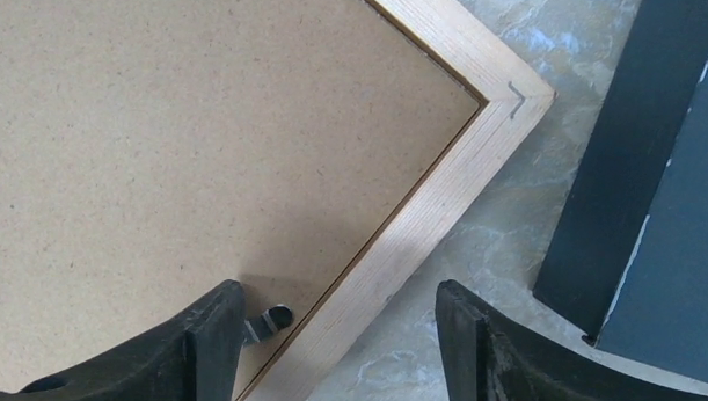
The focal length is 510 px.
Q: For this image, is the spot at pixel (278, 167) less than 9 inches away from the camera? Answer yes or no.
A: Yes
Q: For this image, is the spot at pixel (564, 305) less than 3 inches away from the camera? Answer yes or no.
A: No
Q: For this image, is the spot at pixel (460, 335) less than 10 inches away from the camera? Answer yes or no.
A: Yes
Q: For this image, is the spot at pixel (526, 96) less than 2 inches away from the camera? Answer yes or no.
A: No
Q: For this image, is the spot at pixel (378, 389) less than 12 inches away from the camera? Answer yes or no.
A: Yes
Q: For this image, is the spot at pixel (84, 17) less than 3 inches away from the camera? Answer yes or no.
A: No
